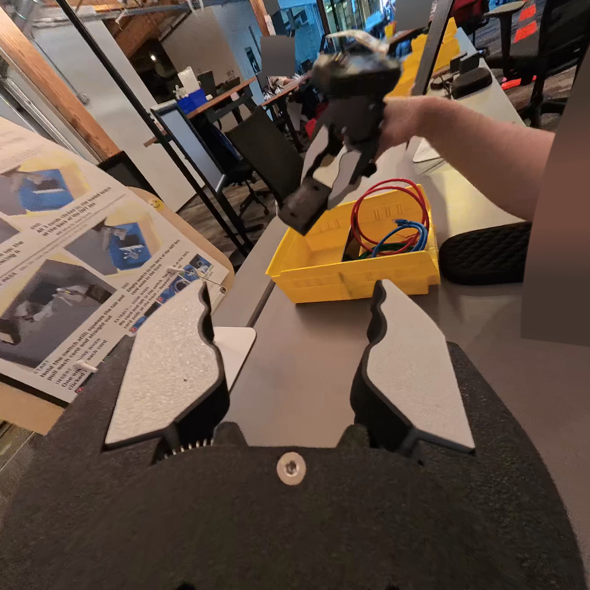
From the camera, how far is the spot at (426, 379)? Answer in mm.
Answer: 73 mm
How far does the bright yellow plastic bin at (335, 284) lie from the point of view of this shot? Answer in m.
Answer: 0.457 m
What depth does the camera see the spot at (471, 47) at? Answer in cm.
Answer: 144.8 cm
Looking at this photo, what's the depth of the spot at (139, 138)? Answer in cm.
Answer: 450.4 cm
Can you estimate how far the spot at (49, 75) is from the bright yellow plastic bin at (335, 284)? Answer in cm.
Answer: 318.0 cm
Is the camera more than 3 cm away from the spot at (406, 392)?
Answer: yes
